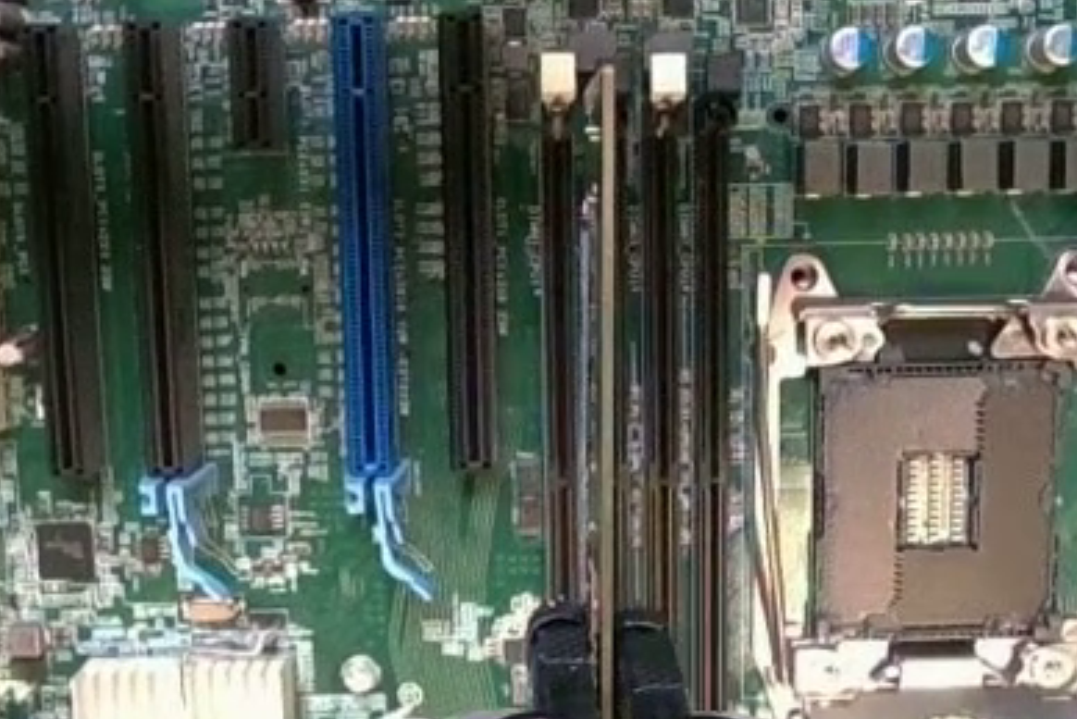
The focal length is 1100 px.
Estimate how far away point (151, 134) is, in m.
0.212
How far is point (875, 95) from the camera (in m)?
0.219
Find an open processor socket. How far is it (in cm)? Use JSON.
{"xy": [947, 478], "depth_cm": 22.6}
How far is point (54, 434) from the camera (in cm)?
22.0
